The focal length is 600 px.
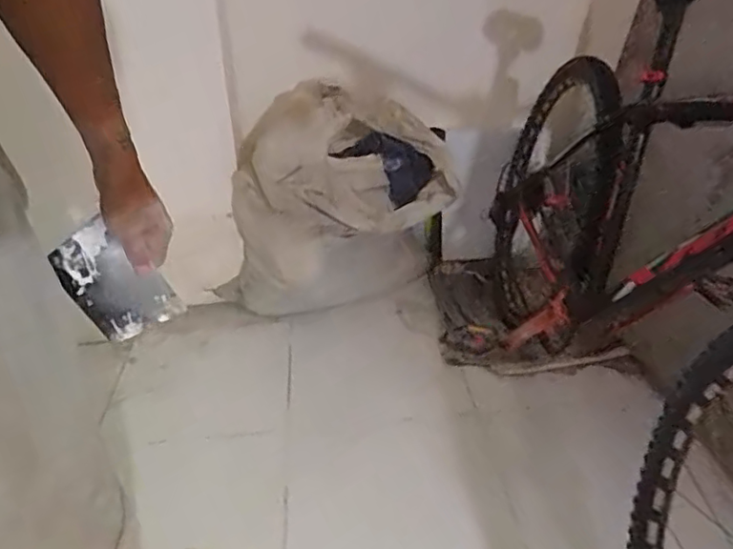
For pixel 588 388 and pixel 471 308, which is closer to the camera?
pixel 588 388

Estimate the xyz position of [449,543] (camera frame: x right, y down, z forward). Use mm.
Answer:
(143, 467, 1045)

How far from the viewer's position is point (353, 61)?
1.634 m

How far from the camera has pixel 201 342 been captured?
1.463m

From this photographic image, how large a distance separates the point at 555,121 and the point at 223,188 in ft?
2.889

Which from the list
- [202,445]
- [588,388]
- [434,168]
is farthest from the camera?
[434,168]

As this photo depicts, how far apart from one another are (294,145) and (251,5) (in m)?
0.643

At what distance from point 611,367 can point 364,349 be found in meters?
0.556

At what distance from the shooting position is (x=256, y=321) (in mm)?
1542

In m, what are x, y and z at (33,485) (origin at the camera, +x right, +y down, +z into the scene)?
(-0.246, 0.156, 0.446)

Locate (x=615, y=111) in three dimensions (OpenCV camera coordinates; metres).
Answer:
(0.458, -0.299, 1.111)

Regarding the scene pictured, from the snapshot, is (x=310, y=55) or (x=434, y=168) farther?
(x=310, y=55)

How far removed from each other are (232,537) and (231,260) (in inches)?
31.74

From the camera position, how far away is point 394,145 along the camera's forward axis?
1535 mm

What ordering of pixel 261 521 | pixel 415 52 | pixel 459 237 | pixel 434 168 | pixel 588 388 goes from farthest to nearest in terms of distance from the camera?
pixel 415 52
pixel 459 237
pixel 434 168
pixel 588 388
pixel 261 521

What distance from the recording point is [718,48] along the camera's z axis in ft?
3.211

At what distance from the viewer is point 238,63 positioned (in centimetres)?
170.8

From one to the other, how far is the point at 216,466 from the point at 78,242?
25.84 inches

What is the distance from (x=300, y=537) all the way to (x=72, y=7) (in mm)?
884

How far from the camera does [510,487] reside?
1.118m

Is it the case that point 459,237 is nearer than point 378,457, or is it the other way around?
point 378,457

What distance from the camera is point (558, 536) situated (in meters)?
1.003

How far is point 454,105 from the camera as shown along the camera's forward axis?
177.4 cm
